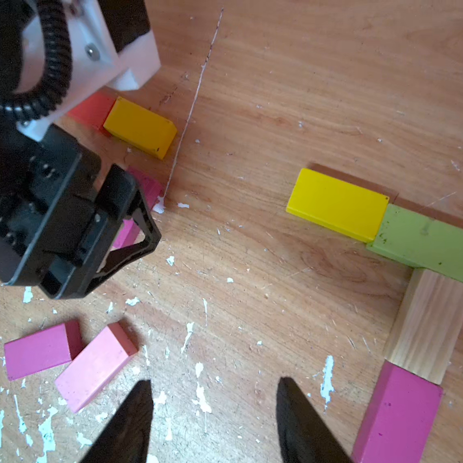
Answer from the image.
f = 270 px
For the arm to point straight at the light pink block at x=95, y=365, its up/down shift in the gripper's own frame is 91 mm down.
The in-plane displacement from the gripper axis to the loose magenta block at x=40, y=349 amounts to 146 mm to the left and 88 mm down.
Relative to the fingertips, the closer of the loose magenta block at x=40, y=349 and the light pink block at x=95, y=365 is the light pink block.
